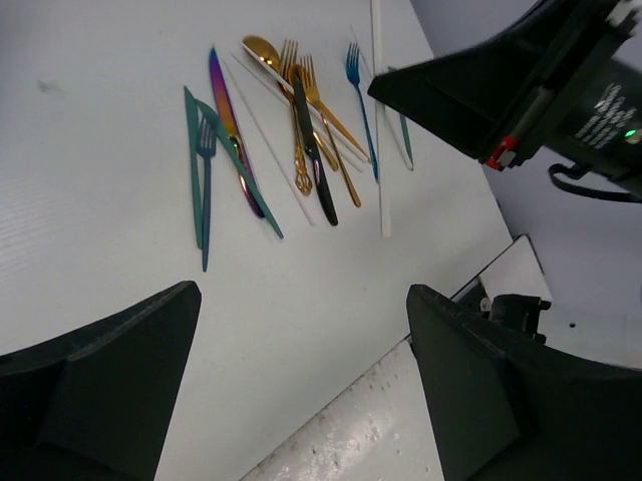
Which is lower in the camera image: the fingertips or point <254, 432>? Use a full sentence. Point <254, 432> is lower in the camera image.
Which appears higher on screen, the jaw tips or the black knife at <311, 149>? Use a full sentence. The black knife at <311, 149> is higher in the image.
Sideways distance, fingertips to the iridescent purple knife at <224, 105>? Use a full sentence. The left/right gap between the gripper fingers and the iridescent purple knife at <224, 105> measures 107 millimetres to the left.
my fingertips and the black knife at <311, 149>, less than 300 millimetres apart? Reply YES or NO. NO
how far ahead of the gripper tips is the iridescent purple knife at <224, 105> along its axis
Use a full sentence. In the pointing direction, the distance still to close between the jaws and the iridescent purple knife at <224, 105> is 343 millimetres.
